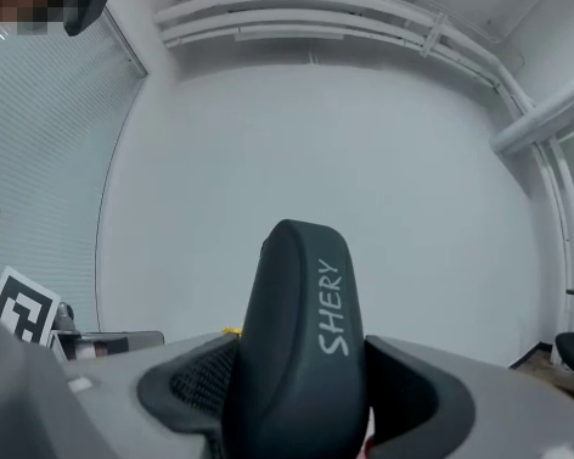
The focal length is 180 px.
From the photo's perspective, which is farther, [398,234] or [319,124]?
[319,124]

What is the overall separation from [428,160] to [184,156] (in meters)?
1.509

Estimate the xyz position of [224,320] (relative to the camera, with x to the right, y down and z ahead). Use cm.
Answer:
(-30.7, 43.2, 80.0)

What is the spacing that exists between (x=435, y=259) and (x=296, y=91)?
135.3cm

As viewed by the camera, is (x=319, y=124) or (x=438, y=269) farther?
(x=319, y=124)

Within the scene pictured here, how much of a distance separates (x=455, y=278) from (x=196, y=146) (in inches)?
67.70

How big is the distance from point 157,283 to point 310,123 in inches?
48.36

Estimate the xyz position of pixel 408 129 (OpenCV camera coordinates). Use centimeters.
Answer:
(79.5, -69.2, 101.9)

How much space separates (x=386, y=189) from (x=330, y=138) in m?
0.432

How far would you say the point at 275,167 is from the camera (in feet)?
3.155

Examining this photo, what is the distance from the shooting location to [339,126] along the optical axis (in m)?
1.017

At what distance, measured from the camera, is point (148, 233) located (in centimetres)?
89.5

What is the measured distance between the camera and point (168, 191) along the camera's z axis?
0.944m

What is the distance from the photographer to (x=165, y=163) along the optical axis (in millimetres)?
980

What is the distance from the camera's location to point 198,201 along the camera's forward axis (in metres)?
0.928

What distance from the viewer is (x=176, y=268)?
2.811 ft

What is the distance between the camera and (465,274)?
81.4 cm

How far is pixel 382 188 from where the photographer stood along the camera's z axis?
93.0 cm

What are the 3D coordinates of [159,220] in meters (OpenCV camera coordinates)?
(-0.694, -0.057, 0.910)

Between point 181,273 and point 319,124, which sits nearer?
point 181,273

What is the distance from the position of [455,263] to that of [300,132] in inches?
47.45
